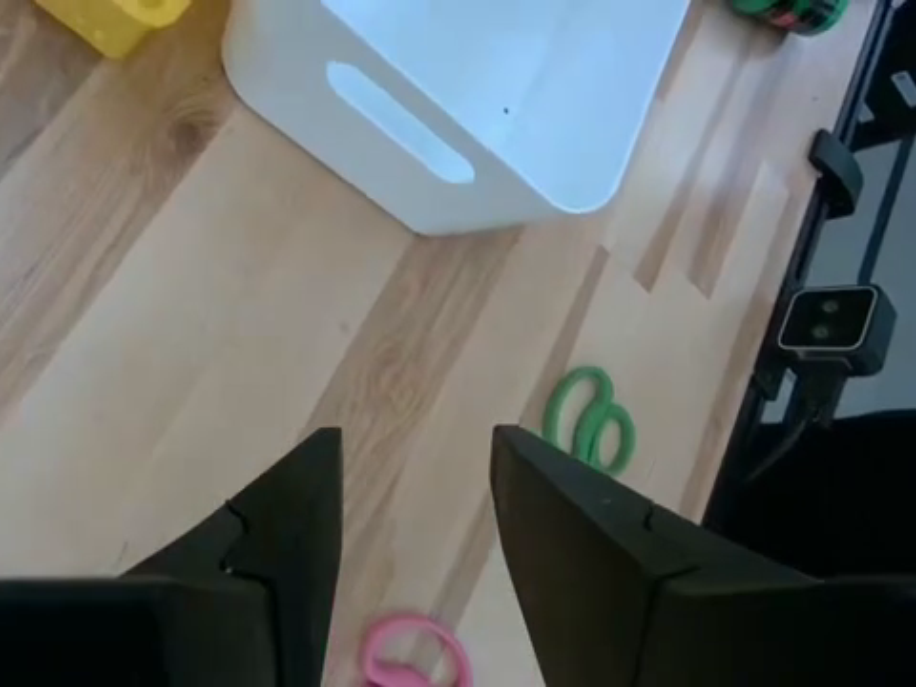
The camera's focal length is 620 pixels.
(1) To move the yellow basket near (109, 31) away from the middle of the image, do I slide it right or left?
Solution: left
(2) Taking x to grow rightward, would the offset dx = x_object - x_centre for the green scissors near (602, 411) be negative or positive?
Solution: positive
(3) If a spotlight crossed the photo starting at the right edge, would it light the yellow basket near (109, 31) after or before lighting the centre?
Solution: after
